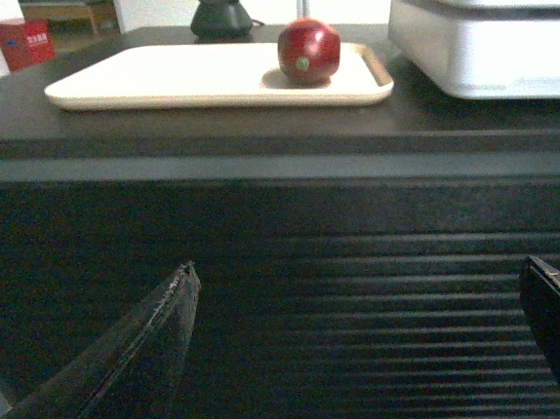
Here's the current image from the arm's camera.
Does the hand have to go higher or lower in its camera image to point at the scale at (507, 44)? Up, in its own frame.
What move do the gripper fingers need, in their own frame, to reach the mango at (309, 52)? 1.8 centimetres to the left, 0.0 centimetres up and 29.2 centimetres forward.
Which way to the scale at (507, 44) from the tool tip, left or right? Going by the photo, right.
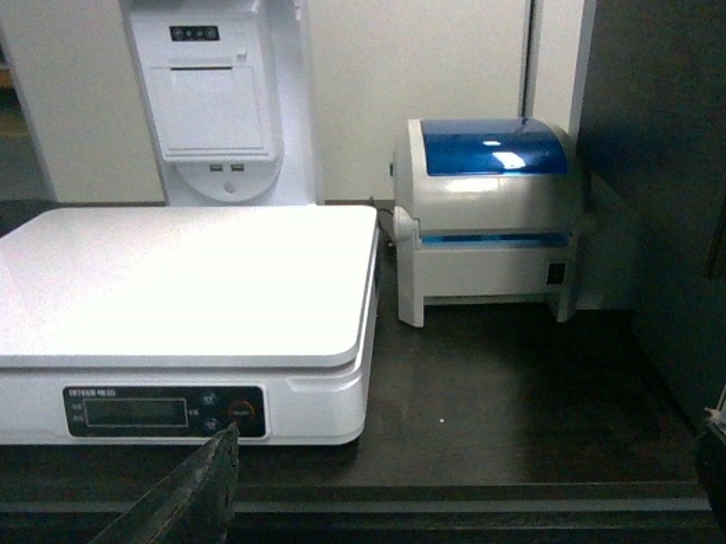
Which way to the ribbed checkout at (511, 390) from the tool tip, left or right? Going by the photo, right.
